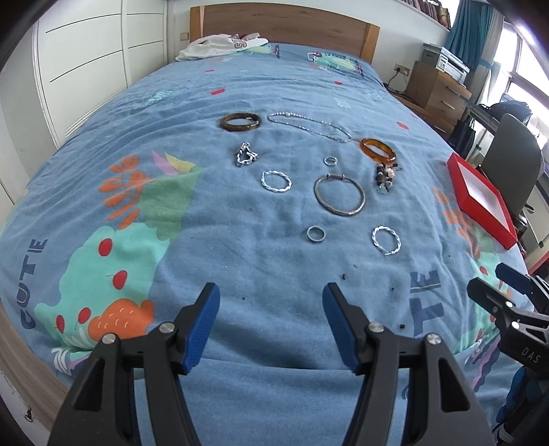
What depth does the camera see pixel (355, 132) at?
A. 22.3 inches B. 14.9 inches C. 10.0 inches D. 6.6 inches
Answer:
B
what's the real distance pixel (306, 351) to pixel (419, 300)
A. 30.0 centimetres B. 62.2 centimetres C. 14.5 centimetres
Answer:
C
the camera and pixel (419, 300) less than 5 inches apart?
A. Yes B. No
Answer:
B
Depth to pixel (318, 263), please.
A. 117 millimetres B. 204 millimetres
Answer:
B
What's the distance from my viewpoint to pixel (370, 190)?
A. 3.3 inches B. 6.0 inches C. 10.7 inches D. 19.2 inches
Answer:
C
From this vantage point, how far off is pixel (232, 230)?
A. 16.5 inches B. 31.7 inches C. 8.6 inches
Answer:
C
